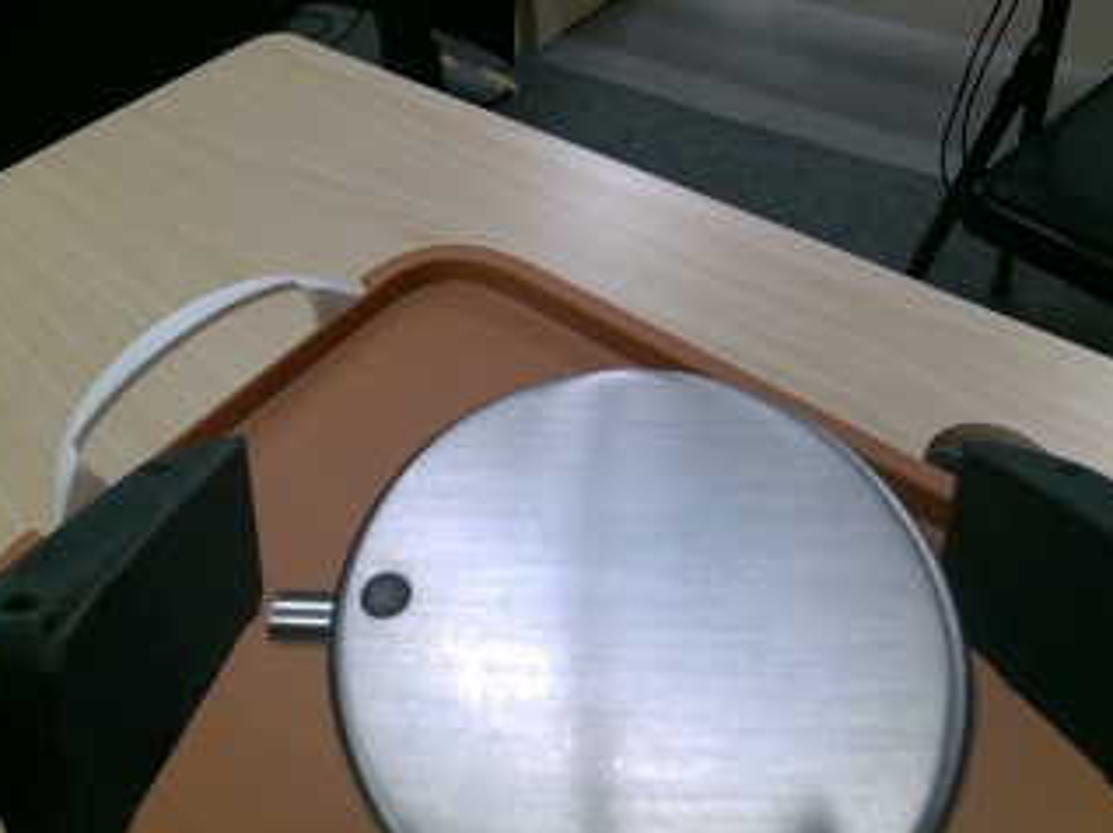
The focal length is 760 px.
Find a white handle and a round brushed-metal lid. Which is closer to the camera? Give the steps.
White handle: pixel (78, 481), depth ≈ 18.4 cm
Round brushed-metal lid: pixel (649, 656), depth ≈ 5.9 cm
Comparison: 5.9 < 18.4
Closer to the camera: round brushed-metal lid
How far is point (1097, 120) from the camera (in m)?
0.806
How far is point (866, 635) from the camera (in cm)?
5.8
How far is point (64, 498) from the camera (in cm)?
18.4
